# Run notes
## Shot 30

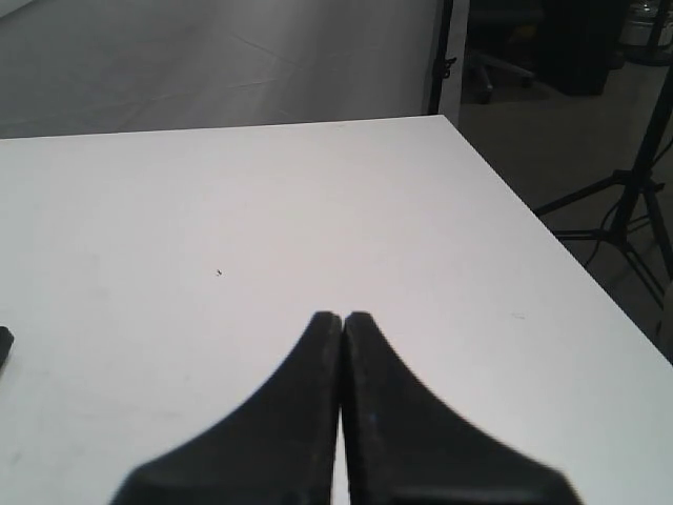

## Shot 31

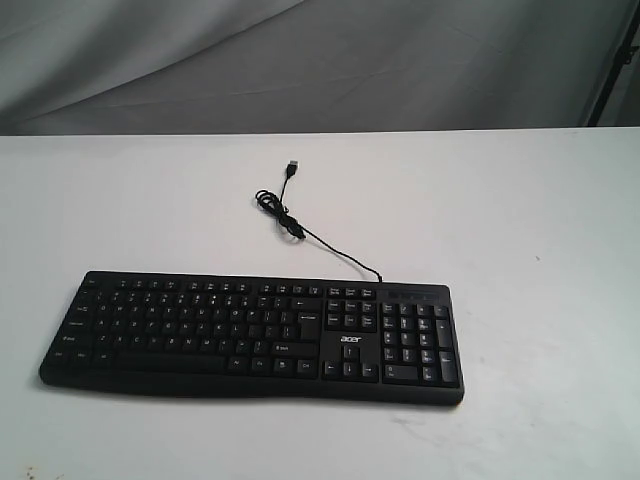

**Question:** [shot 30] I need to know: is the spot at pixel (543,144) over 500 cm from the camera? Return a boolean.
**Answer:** false

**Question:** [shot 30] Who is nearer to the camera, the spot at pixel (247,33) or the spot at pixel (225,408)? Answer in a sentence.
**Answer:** The spot at pixel (247,33) and the spot at pixel (225,408) differ in depth, and the closer of them is the spot at pixel (225,408).

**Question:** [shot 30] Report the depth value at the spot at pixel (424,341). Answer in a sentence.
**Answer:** The estimated depth of the spot at pixel (424,341) from the camera is 36.2 cm.

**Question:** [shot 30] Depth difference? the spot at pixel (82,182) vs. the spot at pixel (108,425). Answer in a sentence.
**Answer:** Along the optical axis, the spot at pixel (82,182) is offset behind the spot at pixel (108,425) by 22.8 cm.

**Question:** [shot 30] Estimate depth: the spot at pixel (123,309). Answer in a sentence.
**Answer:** The spot at pixel (123,309) sits 38.4 cm from the camera.

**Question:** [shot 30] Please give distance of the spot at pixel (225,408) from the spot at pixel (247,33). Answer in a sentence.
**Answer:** From the spot at pixel (225,408) to the spot at pixel (247,33) it is 86.0 cm.

